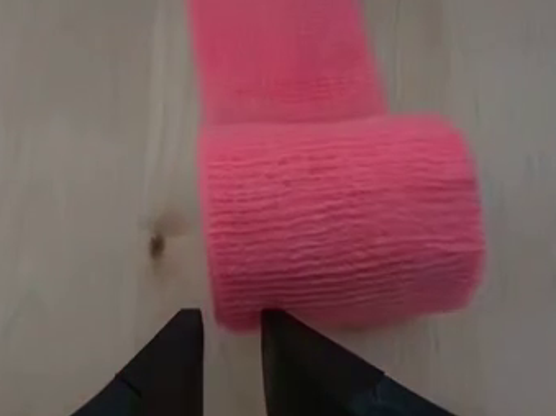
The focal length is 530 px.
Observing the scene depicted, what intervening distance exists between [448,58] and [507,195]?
0.148 ft

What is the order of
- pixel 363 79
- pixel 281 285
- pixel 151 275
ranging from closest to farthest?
pixel 281 285 → pixel 151 275 → pixel 363 79

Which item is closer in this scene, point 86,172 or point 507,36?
point 86,172

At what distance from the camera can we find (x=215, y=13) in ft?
0.566

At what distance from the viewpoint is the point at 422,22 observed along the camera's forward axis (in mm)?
175

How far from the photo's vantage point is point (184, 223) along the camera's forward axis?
14.9 cm

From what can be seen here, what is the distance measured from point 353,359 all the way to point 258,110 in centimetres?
9.5

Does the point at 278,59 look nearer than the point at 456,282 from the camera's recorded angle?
No

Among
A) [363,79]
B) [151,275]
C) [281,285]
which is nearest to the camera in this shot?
[281,285]

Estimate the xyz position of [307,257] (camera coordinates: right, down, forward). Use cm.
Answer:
(0.5, 1.0, 10.9)

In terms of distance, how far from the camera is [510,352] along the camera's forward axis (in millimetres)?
144

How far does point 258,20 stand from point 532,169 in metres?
0.091

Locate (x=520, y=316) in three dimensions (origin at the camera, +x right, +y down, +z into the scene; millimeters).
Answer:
(62, 29, 148)

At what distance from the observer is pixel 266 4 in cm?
17.4

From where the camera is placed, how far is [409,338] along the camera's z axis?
0.144 metres

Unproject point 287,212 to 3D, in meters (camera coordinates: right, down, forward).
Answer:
(0.002, 0.001, 0.109)

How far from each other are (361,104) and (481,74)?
0.120ft

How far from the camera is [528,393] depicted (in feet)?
0.464

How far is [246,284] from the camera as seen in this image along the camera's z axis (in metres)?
0.109

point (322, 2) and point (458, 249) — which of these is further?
point (322, 2)

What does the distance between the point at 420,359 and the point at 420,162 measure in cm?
5.6

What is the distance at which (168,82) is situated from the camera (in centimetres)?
16.4
